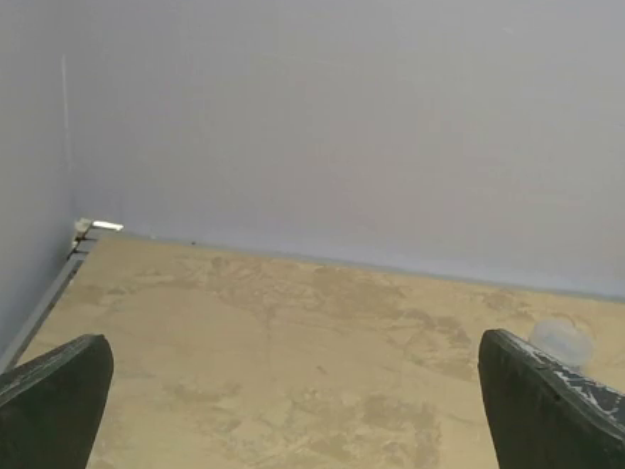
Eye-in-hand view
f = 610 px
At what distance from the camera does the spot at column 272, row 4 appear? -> 0.651 m
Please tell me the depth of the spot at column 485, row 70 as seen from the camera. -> 0.672 m
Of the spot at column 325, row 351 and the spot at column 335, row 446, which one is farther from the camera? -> the spot at column 325, row 351
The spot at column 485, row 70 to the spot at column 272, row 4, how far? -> 0.243 m
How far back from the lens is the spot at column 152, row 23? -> 0.667 m
